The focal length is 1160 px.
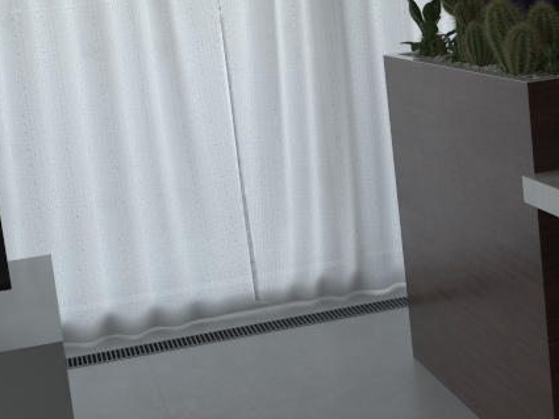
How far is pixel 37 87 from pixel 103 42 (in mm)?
277

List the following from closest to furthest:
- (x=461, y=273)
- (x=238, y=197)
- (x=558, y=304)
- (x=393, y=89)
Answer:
(x=558, y=304)
(x=461, y=273)
(x=393, y=89)
(x=238, y=197)

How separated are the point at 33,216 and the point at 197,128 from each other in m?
0.65

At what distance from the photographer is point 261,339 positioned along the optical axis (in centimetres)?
404

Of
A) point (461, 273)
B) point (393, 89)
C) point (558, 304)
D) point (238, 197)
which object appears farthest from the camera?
point (238, 197)

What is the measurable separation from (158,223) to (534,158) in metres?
1.92

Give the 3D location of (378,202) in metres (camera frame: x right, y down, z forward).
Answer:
(0.37, -0.03, 4.34)

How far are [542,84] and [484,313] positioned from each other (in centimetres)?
73

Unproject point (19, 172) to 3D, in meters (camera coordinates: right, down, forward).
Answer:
(-0.91, -0.13, 4.06)

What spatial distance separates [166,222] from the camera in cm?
418

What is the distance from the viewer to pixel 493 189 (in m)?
2.81

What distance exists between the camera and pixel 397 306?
4249mm

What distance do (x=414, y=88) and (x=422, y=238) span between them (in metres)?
0.45

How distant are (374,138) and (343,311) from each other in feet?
2.12

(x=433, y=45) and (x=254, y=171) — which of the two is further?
(x=254, y=171)

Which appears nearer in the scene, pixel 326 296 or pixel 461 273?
pixel 461 273

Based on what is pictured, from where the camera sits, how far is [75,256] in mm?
4133

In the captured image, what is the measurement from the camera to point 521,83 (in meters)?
2.54

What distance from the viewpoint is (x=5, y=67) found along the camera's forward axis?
4.00 meters

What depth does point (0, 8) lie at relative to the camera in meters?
3.95

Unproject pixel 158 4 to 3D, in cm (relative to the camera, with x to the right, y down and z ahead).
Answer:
(-42, -71, 401)

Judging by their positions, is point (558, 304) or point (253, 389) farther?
point (253, 389)

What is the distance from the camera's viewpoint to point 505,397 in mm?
2961
